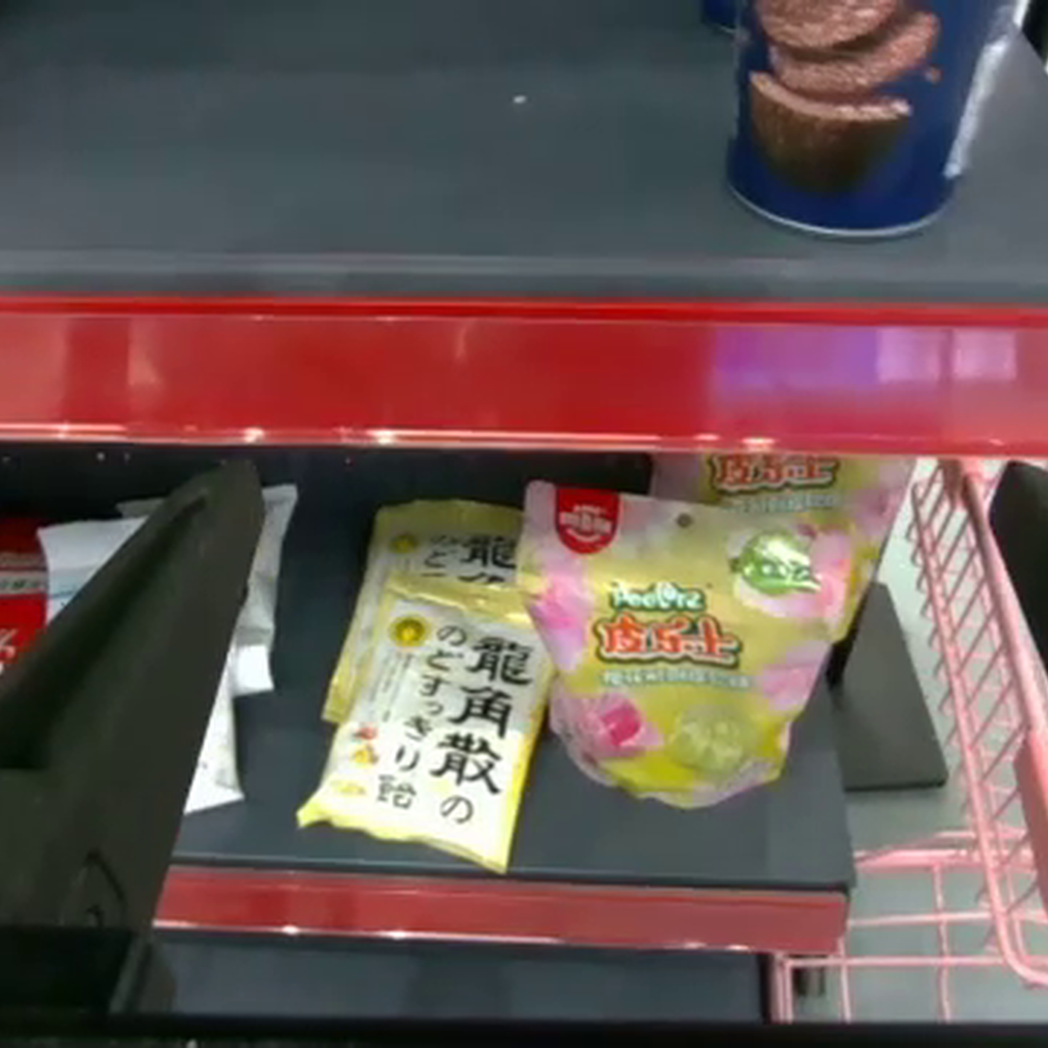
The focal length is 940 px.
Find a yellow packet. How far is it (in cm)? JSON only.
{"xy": [432, 740], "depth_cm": 59.1}
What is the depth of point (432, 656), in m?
0.630
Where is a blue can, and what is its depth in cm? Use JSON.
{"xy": [866, 71], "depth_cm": 22.7}
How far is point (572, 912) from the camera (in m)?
0.567
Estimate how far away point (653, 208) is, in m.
0.266
